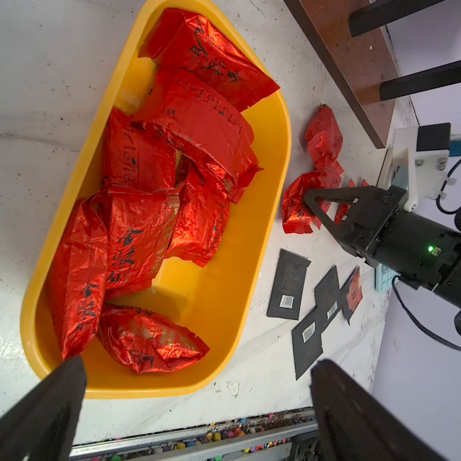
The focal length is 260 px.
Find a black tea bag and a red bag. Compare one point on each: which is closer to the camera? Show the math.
Black tea bag: at (286, 296), depth ≈ 37.2 cm
Red bag: at (186, 43), depth ≈ 18.4 cm
Compare the depths: 18.4 < 37.2
Closer to the camera: red bag
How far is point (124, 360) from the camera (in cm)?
16.5
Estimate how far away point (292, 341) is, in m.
0.401
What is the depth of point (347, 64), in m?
0.403
